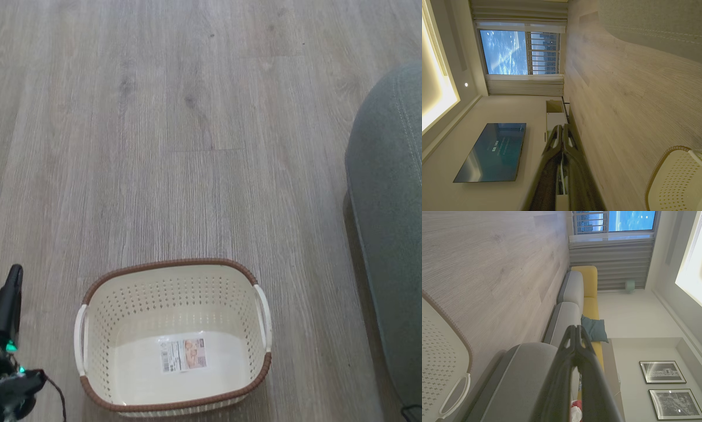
Depth to the basket at (426, 337), please. -> about 40.6 centimeters
Depth to the spot at pixel (651, 392), please. -> about 200.6 centimeters
Depth to the seat at (522, 375), please. -> about 62.7 centimeters
Depth to the spot at pixel (695, 308), please. -> about 232.3 centimeters
Depth to the spot at pixel (463, 369), please. -> about 43.1 centimeters
